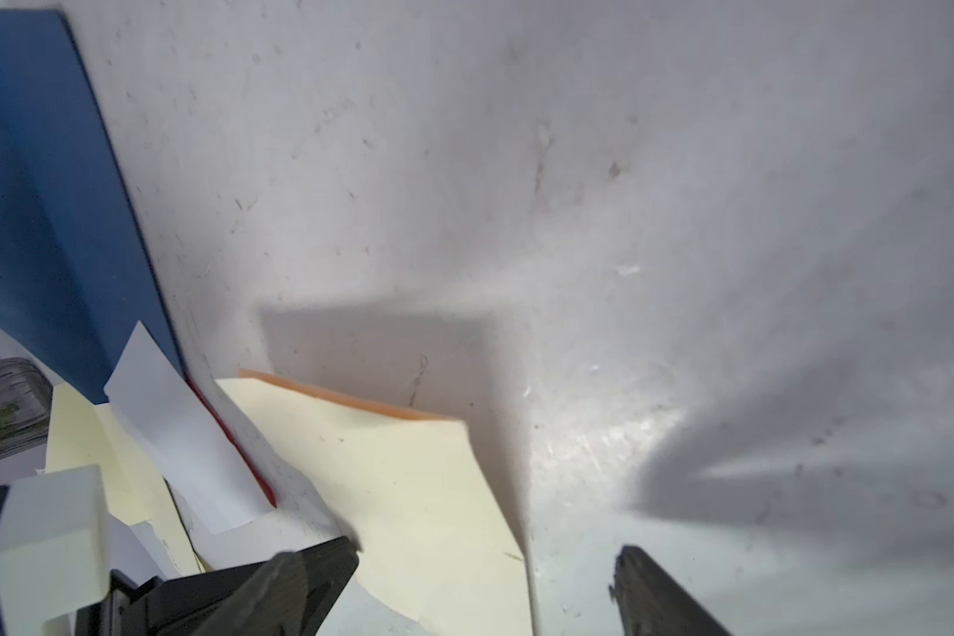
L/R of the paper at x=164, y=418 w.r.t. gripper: Left
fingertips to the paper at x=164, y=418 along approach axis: 0.16 m
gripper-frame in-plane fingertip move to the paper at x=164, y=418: Left 0.20 m; down 0.08 m
